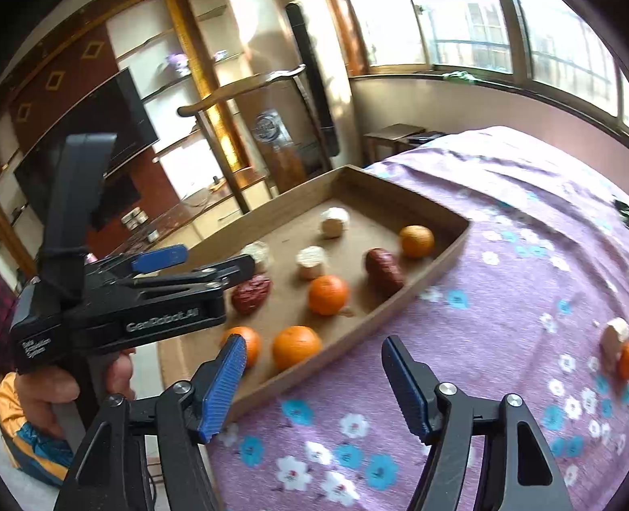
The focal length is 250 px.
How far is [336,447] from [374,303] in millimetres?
123

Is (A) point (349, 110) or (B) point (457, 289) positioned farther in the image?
(A) point (349, 110)

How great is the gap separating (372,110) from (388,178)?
170.9 centimetres

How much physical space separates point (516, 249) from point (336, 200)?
24.5 centimetres

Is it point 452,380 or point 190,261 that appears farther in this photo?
point 190,261

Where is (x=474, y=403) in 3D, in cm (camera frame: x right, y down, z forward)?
(5.7, 5.1, 6.2)

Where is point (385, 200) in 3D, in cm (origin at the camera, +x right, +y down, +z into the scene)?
(8.8, -7.0, 29.4)

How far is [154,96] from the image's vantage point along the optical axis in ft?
4.200

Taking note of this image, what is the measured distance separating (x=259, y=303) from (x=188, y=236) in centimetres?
157.0

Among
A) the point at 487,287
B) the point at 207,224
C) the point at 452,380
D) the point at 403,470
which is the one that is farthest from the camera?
the point at 207,224

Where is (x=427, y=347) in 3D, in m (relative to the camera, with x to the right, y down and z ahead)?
(0.091, 0.072, 0.172)

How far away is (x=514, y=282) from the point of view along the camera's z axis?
0.613ft

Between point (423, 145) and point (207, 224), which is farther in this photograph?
point (207, 224)

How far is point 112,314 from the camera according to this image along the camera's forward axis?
7.3 cm

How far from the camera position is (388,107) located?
1542mm

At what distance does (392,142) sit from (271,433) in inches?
60.05

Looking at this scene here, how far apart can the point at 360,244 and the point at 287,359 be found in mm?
151

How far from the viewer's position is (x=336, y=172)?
0.334 metres

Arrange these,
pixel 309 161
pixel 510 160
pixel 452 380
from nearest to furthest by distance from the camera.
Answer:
1. pixel 452 380
2. pixel 510 160
3. pixel 309 161

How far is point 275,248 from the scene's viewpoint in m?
0.290

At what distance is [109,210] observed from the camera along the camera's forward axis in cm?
146.0

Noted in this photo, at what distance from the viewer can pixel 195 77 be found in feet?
4.342

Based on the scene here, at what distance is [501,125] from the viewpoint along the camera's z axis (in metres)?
0.913
